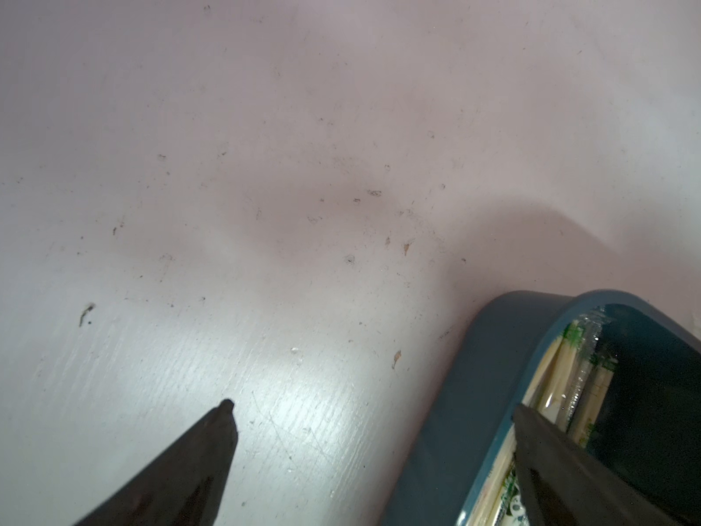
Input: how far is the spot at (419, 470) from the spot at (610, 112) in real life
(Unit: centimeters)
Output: Roughly 25.3 centimeters.
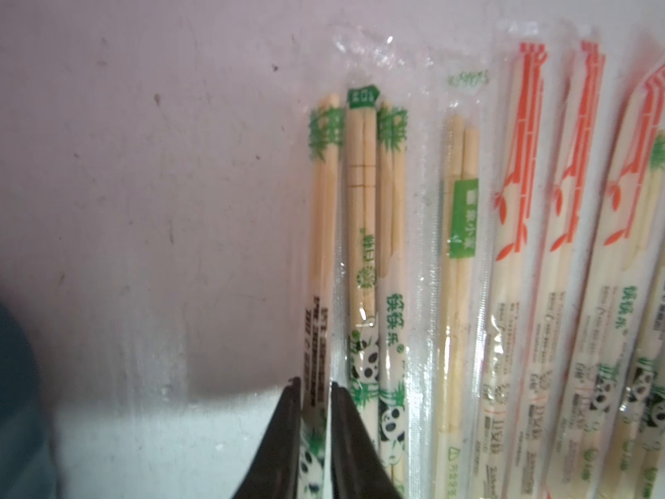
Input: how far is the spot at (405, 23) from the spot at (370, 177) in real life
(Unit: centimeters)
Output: Roughly 4.5 centimeters.
